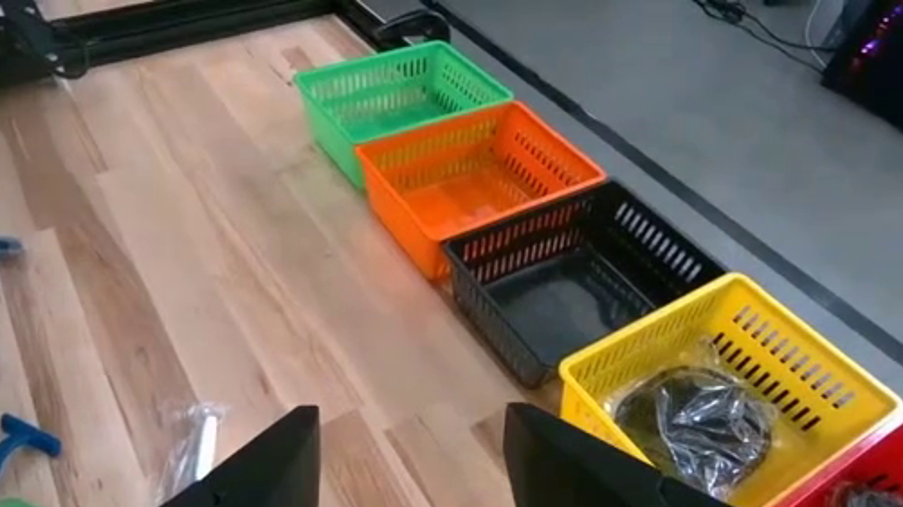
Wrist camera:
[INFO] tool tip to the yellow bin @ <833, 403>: 34.4 centimeters.
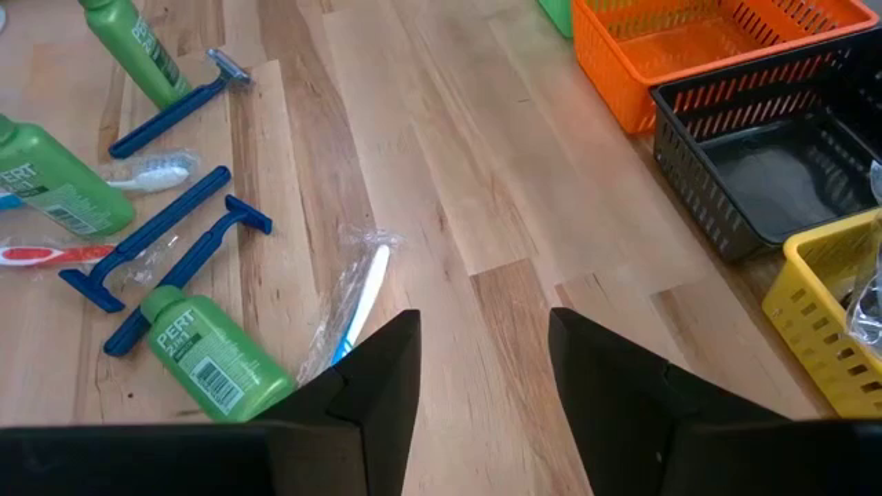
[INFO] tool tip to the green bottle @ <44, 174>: 28.0 centimeters.
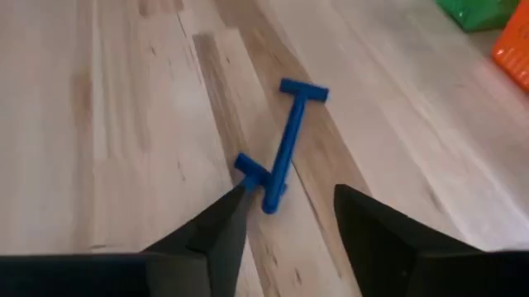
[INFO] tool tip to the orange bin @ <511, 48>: 26.1 centimeters.
